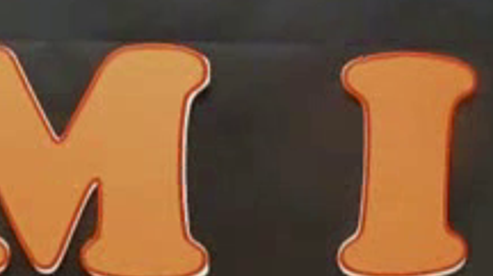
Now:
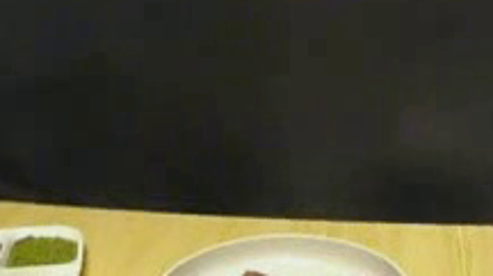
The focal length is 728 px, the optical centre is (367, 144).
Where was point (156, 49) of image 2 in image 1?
out of view
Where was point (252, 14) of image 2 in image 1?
out of view
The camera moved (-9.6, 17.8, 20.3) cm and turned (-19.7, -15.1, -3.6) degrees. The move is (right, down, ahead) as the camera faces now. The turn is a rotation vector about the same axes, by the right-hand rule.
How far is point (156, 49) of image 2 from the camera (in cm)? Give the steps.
Same point in image 1: out of view, so can't triangulate
Depth ≈ 76.1 cm
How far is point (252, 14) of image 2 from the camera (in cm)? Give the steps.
Same point in image 1: out of view, so can't triangulate
Depth ≈ 73.3 cm
